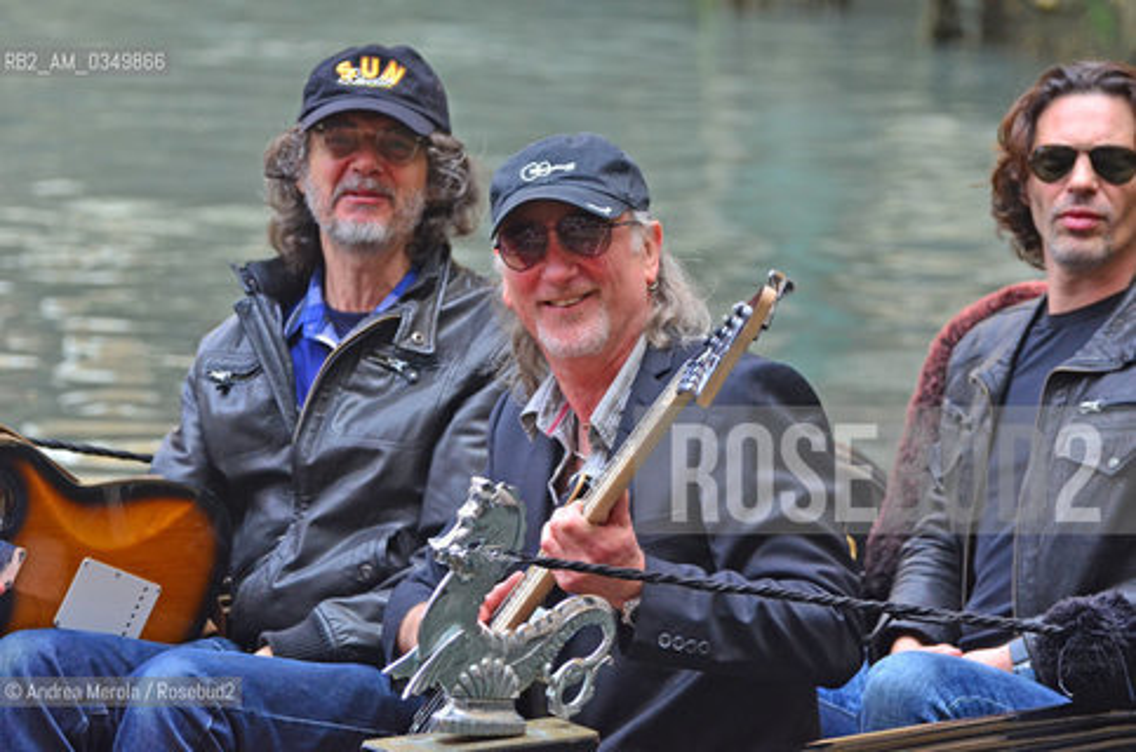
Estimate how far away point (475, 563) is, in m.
5.629
